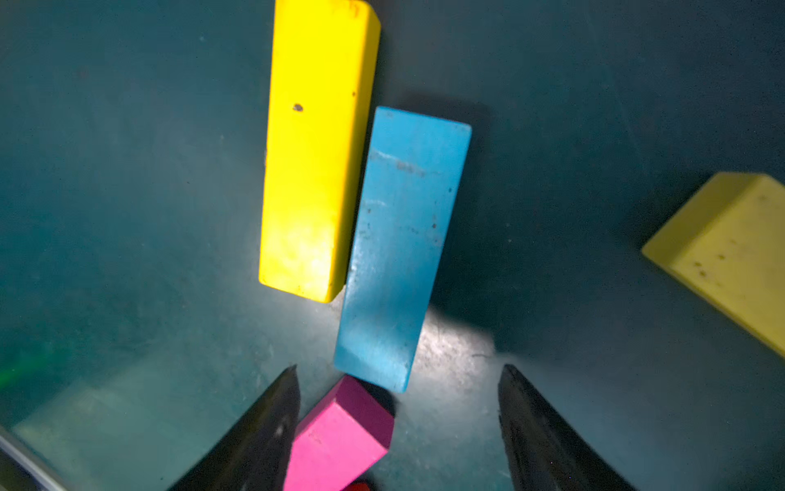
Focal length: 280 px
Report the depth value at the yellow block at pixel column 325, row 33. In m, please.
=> About 0.081 m from the camera.
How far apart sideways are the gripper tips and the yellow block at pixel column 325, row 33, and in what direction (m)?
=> Looks like 0.020 m left.
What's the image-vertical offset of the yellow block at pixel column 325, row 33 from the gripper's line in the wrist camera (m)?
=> 0.102 m up.
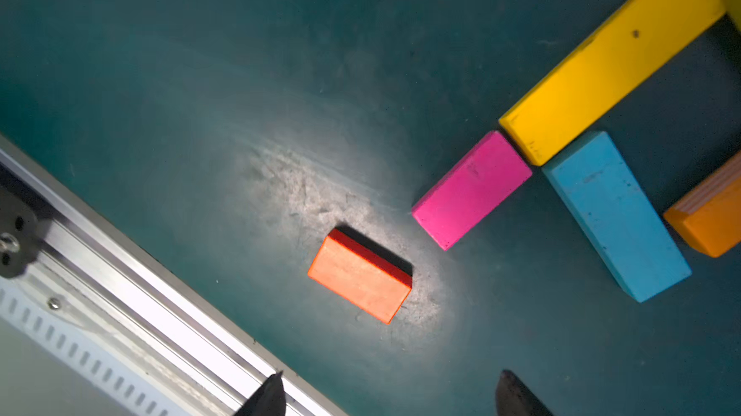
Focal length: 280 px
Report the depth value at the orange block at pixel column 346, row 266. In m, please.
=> About 0.173 m from the camera.
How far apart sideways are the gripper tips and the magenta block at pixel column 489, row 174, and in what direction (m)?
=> Looks like 0.055 m right.
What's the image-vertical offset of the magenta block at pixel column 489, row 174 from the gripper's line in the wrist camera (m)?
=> 0.049 m up.
